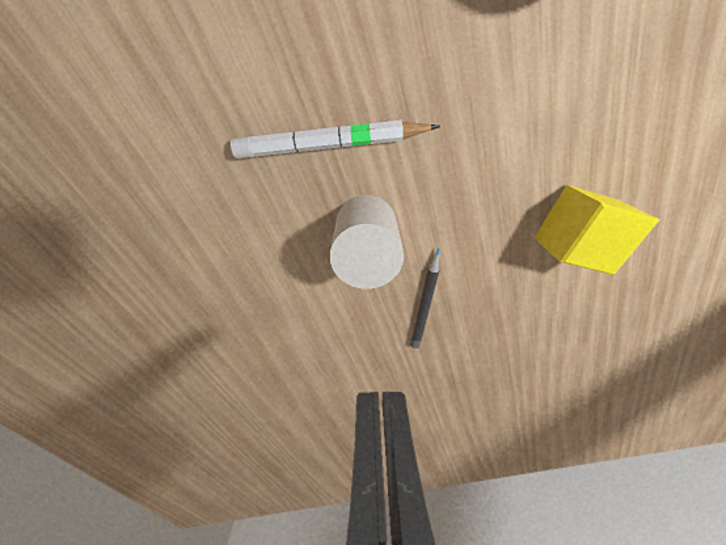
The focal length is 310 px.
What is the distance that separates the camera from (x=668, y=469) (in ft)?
1.42

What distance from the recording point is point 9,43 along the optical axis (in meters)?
0.16

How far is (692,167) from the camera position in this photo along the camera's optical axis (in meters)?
0.19

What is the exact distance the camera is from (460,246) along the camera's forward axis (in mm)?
214

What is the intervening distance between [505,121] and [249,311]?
212 mm

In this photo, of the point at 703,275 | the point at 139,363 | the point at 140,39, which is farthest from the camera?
the point at 139,363

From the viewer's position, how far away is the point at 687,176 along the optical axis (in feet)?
0.62

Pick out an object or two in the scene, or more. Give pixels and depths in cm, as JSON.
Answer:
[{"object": "cylinder", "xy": [366, 243], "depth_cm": 16.2}, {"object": "pen", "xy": [425, 301], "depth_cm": 22.8}, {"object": "block", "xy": [592, 229], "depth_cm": 16.9}, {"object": "pencil", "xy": [326, 138], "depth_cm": 17.0}]

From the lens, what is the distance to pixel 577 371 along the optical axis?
27.8cm

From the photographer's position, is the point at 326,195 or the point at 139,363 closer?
the point at 326,195

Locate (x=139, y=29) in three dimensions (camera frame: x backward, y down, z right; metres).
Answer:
(-0.155, -0.115, -0.107)

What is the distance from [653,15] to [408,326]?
21.6 centimetres

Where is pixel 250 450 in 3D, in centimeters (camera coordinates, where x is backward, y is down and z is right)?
(-34.6, 20.4, -12.9)

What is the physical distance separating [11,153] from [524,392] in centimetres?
41.7

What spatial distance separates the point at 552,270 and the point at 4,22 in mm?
333

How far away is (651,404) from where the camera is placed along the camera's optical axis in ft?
0.99

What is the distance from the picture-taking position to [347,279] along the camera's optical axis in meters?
0.17

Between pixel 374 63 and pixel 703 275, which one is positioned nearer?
pixel 374 63
